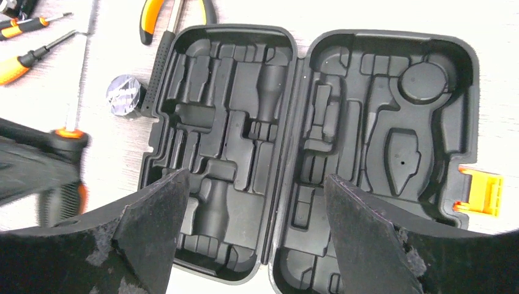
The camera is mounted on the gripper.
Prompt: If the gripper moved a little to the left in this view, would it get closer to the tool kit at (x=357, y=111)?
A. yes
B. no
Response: B.

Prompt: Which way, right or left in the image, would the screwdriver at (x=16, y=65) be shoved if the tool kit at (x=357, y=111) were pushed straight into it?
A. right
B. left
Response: B.

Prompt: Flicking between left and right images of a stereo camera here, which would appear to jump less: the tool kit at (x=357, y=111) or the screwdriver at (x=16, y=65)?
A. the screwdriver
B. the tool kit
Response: A.

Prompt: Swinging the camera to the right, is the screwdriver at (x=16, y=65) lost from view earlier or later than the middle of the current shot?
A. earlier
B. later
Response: A.

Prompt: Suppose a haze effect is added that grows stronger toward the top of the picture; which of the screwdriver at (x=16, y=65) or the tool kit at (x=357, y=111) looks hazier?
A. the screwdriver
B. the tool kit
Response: A.

